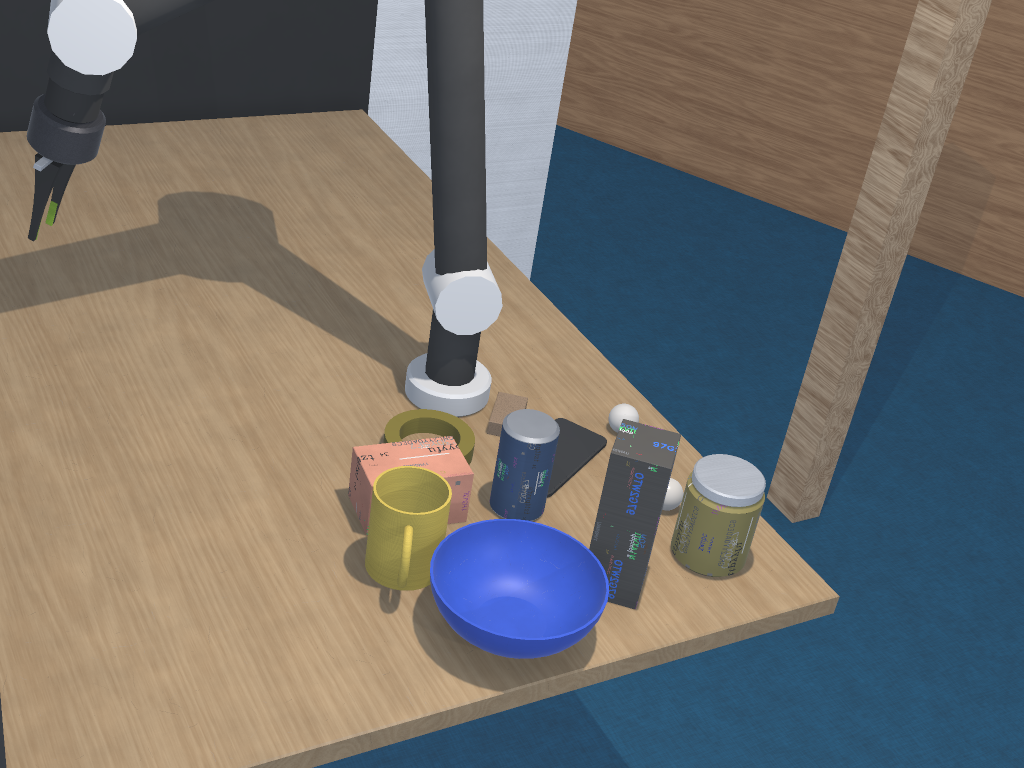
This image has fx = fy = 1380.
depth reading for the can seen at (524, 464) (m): 1.56
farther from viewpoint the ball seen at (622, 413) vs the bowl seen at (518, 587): ball
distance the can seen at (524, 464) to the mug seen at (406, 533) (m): 0.20
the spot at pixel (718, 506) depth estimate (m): 1.52
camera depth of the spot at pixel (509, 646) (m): 1.36
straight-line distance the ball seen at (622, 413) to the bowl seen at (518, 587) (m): 0.35
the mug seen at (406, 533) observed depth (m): 1.42
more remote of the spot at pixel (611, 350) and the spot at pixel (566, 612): spot at pixel (611, 350)
